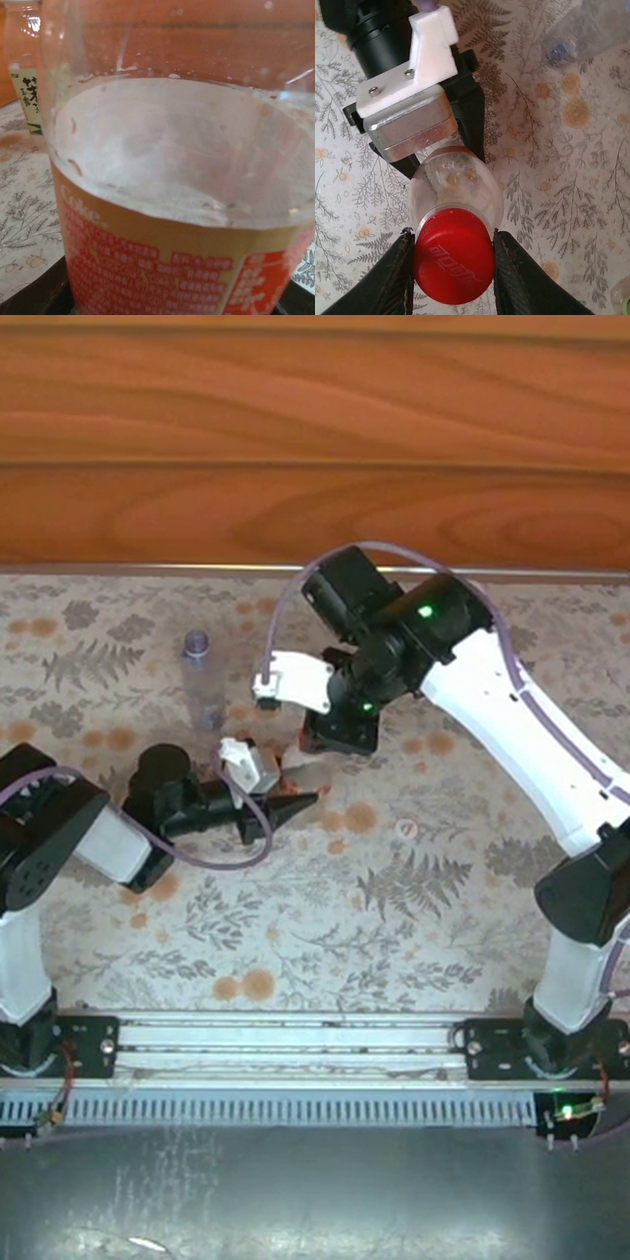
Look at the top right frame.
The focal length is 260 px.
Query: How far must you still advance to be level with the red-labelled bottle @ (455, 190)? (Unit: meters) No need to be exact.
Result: approx. 0.03 m
